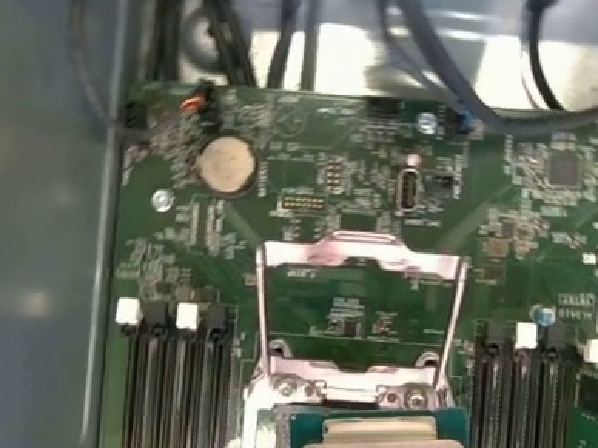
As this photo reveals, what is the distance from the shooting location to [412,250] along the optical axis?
223 mm

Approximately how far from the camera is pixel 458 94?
188mm

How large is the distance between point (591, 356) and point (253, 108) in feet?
0.48

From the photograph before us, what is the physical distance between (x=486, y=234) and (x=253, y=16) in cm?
12.6

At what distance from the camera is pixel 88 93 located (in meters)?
0.20

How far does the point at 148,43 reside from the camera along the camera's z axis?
0.25 metres

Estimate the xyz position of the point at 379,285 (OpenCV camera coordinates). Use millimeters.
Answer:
(30, 22, 221)

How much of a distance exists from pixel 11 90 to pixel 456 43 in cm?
15.8

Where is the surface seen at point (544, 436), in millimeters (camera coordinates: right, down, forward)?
(87, 76, 207)

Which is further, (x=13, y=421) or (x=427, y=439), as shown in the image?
(x=13, y=421)

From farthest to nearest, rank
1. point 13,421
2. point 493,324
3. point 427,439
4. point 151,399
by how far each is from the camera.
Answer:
point 151,399
point 493,324
point 13,421
point 427,439

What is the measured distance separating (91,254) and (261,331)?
65 mm

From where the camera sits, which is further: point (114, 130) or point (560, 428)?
point (114, 130)

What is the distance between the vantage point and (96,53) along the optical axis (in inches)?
8.32

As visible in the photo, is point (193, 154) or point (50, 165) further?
point (193, 154)

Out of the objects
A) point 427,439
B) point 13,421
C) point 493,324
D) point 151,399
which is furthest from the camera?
point 151,399

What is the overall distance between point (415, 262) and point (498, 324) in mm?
37

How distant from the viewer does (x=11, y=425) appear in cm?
17.3

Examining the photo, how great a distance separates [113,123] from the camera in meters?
0.21

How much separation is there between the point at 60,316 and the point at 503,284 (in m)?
0.15

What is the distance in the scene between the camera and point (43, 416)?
0.19m

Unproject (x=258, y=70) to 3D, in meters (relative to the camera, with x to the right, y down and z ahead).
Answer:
(-0.016, -0.061, 0.246)

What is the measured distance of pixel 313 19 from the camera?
24.5 cm
